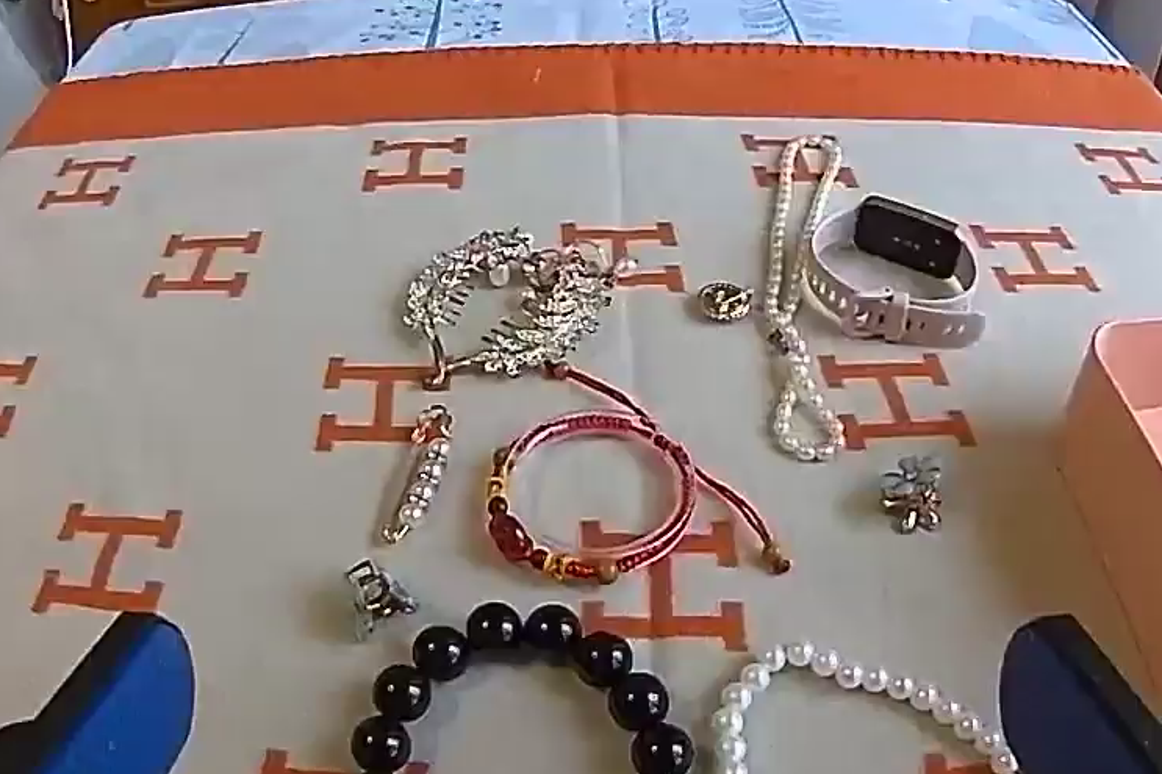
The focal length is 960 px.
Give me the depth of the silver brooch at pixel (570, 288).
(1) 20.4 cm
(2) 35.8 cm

2

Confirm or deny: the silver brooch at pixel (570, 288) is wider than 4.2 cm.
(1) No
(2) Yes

2

